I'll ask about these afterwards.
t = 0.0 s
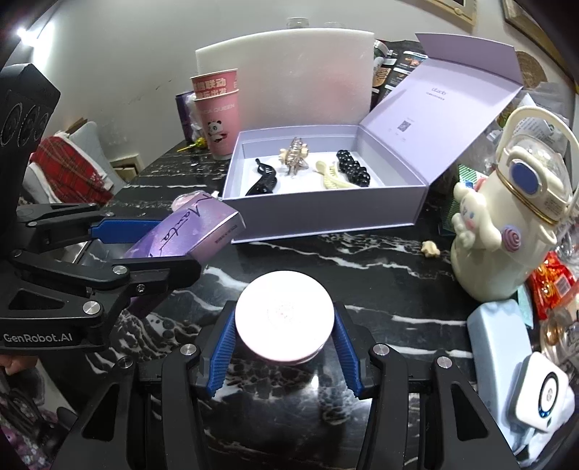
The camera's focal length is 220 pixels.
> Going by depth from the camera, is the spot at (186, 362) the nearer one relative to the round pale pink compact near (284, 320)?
Yes.
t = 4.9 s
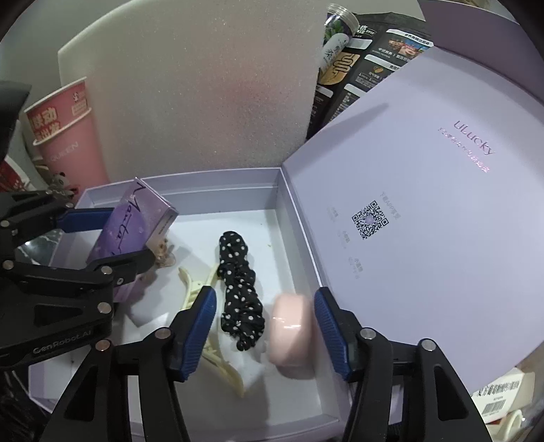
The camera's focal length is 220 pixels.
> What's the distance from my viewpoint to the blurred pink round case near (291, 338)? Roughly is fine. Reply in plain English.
It's roughly 94 mm from the lens.
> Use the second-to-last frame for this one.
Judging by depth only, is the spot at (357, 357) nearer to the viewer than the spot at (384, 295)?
Yes.
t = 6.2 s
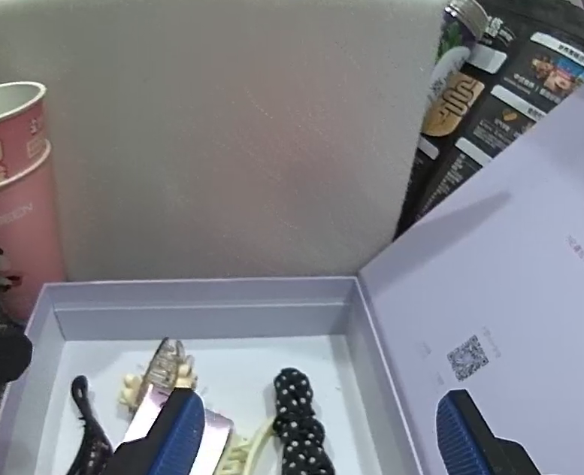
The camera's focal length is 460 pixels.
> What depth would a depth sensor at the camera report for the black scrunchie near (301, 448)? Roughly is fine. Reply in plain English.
Its depth is about 242 mm.
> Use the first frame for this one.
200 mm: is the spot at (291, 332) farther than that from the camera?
No.
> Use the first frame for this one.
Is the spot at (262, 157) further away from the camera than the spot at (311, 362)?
Yes.
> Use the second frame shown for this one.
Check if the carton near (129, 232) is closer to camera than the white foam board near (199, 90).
Yes.
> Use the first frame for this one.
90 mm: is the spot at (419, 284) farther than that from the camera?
Yes.
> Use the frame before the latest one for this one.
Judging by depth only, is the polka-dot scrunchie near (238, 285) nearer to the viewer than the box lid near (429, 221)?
No.
